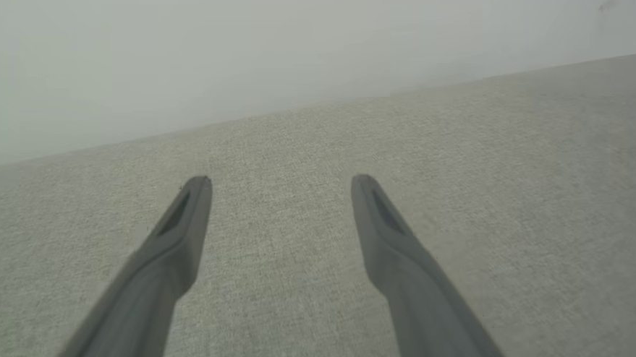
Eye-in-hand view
range to point <252, 351> ... 15.1cm
Euclidean distance point <464, 257> to point <548, 71> ... 34.1cm
pixel of the pale wall ... <268, 5>
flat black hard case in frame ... nope
